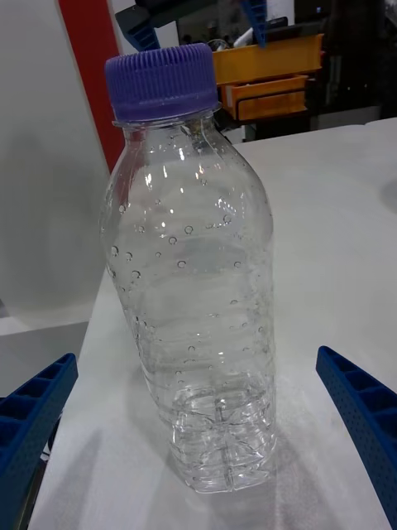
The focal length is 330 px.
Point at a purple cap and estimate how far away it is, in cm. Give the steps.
Location: (162, 85)
Opposite edges: (108, 91), (213, 76)
Size in pixels = sqrt((213 - 108)^2 + (91 - 76)^2) = 106 px
Actual size ≈ 2.9 cm
Distance = focal length * actual size / size in pixels = 330 * 2.9 / 106 = 9.0 cm
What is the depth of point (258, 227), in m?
0.101
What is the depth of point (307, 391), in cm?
22.2
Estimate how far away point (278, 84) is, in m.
1.153
